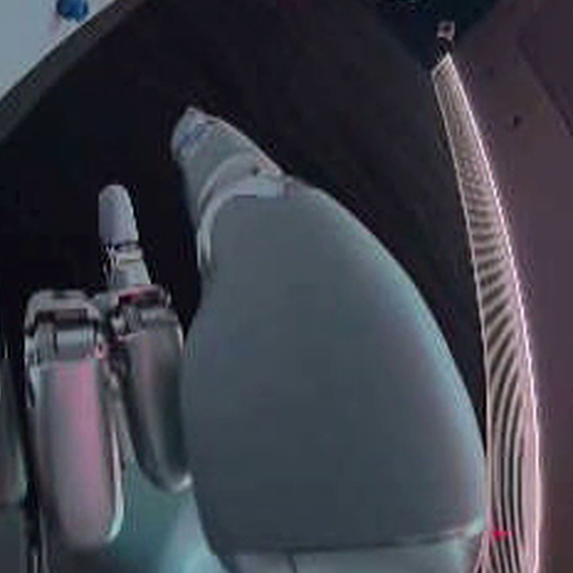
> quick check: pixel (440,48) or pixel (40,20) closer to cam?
Pixel (40,20)
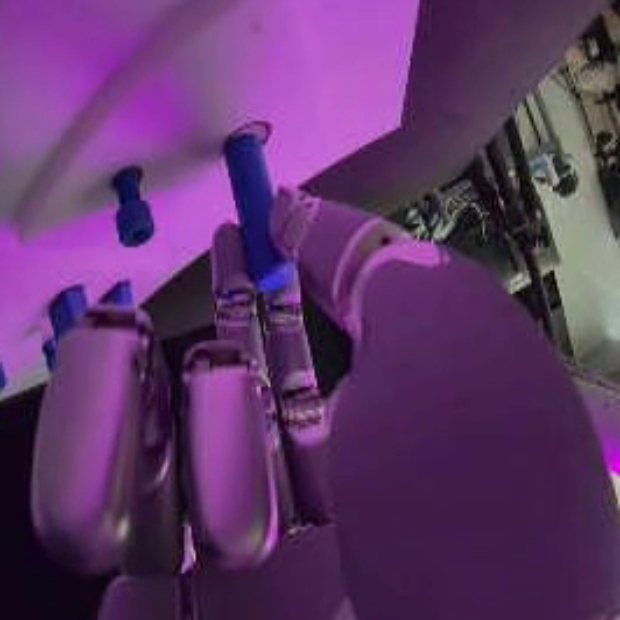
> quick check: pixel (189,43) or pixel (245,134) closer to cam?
Pixel (189,43)
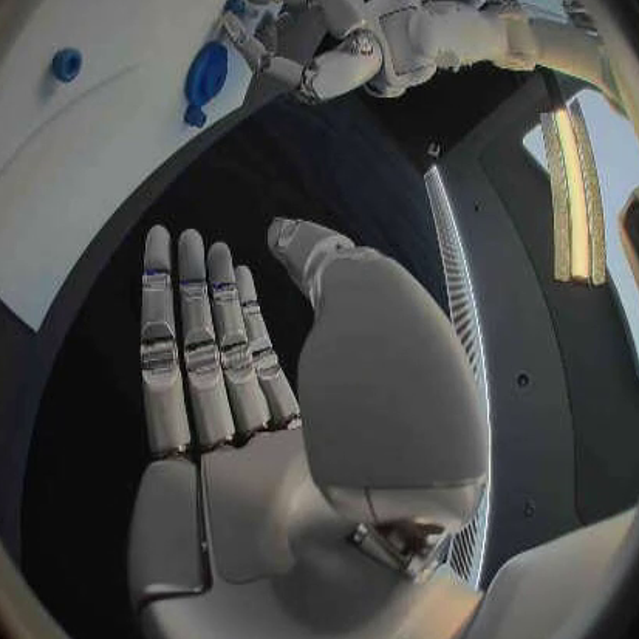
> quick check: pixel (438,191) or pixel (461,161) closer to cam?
Pixel (461,161)
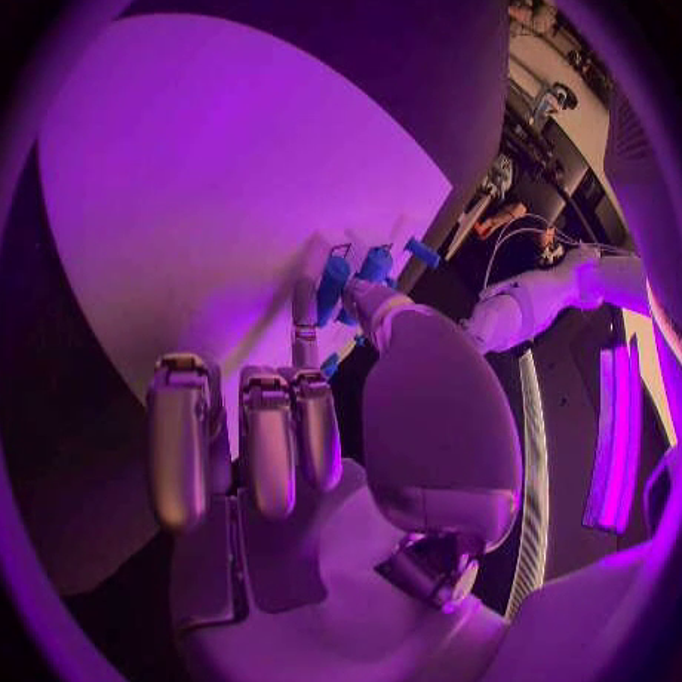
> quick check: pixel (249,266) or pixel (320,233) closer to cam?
Pixel (249,266)
